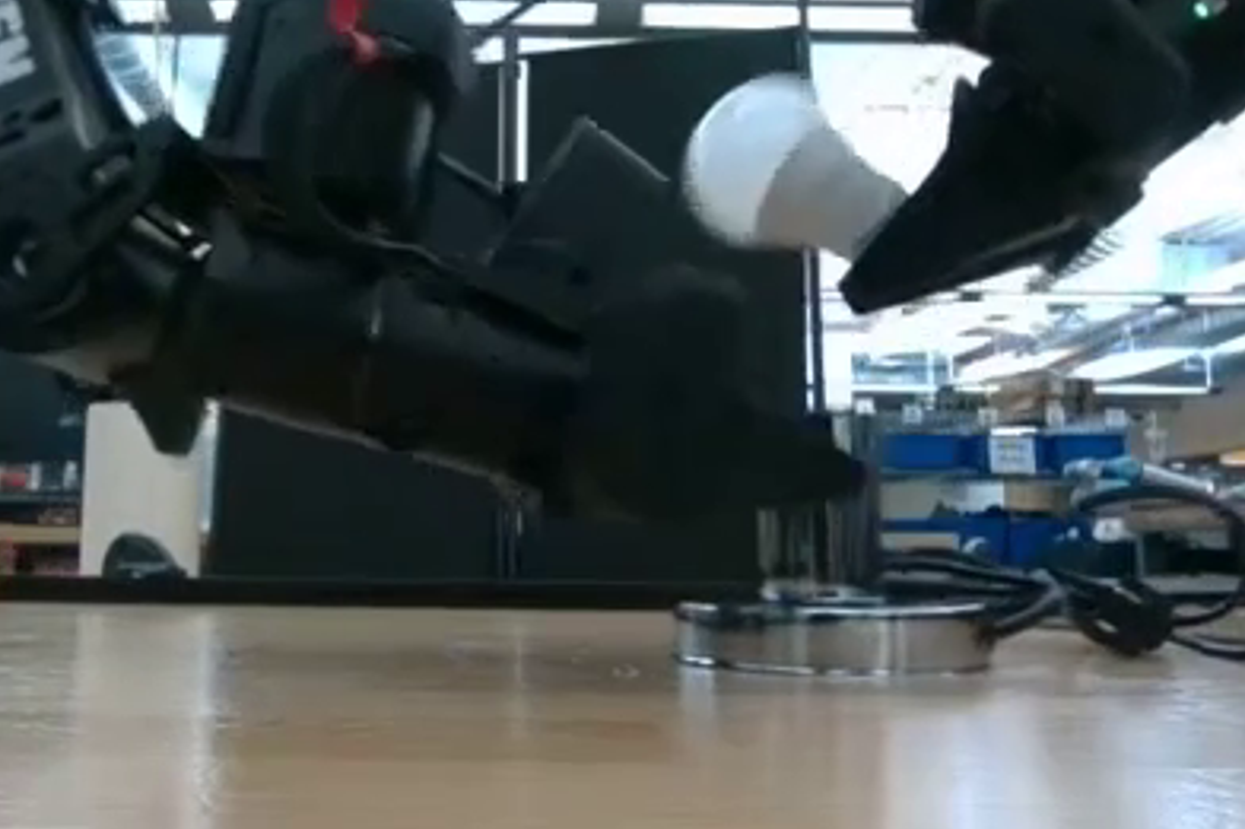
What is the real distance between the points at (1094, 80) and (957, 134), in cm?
6.7
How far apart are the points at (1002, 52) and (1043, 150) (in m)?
0.083
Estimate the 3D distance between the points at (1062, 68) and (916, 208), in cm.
7.9
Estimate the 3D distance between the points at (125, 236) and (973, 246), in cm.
27.2
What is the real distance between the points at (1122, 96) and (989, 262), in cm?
11.6
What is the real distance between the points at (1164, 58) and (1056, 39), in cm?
2.7
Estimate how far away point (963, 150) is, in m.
0.345
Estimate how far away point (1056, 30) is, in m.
0.282
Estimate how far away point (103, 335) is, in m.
0.308
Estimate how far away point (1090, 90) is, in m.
0.278
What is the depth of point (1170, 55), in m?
0.274
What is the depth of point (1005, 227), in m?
0.341
